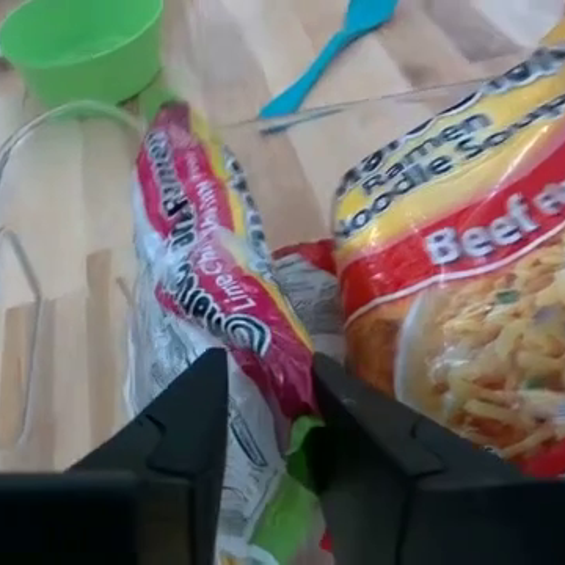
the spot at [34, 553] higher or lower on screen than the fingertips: lower
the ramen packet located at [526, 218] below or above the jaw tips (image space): above
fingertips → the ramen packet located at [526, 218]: 2.7 in
